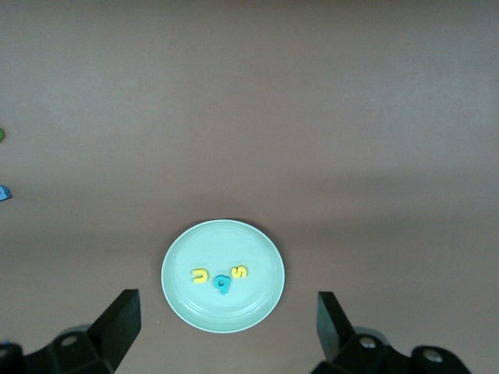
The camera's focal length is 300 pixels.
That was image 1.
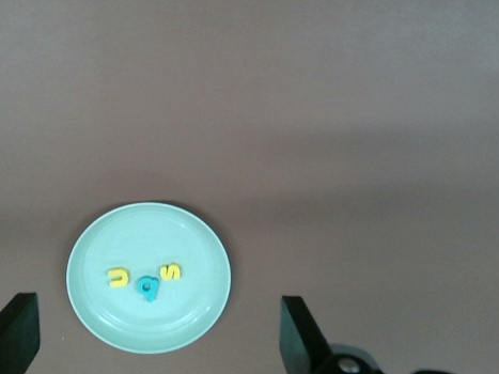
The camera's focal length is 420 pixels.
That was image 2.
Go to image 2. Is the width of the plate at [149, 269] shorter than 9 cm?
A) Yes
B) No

B

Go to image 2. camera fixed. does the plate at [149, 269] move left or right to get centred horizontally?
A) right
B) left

A

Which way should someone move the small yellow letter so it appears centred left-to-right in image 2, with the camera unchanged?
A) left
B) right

B

